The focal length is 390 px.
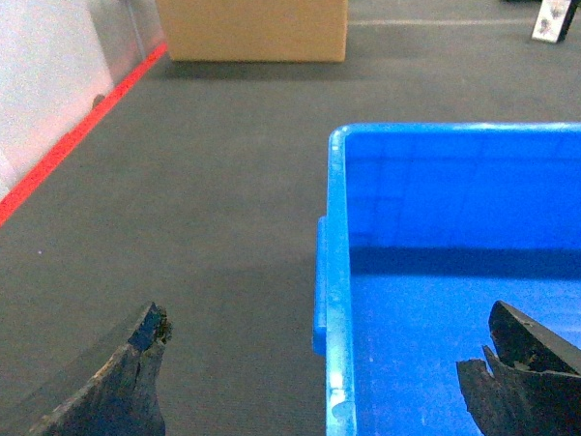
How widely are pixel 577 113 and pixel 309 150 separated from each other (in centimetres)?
51.8

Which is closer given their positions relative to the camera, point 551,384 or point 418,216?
point 551,384

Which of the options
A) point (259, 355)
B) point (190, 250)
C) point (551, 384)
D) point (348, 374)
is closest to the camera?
point (551, 384)

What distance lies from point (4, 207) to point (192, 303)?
393mm

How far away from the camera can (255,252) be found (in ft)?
1.612

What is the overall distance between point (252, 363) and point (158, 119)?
0.590 metres

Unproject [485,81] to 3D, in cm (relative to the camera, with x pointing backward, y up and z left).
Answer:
(-87.0, 30.3, -43.3)

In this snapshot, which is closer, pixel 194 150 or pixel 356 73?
pixel 194 150

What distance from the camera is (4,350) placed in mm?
405

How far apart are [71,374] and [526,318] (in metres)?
0.097

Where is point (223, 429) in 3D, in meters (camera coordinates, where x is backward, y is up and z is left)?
(-0.332, -0.184, 0.058)

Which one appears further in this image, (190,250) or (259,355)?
(190,250)

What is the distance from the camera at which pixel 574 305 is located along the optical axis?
15.75 inches

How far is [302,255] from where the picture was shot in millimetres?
483

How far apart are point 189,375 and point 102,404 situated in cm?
32.9

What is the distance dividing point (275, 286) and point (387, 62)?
751 mm

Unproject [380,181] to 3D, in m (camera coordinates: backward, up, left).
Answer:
(-0.401, 0.037, -0.092)

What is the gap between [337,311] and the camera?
226mm

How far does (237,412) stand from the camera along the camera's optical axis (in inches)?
13.46

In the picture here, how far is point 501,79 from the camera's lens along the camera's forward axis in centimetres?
87.5

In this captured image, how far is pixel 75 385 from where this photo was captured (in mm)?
72

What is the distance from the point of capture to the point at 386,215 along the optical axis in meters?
0.432

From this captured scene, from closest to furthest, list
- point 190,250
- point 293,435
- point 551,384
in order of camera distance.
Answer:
1. point 551,384
2. point 293,435
3. point 190,250
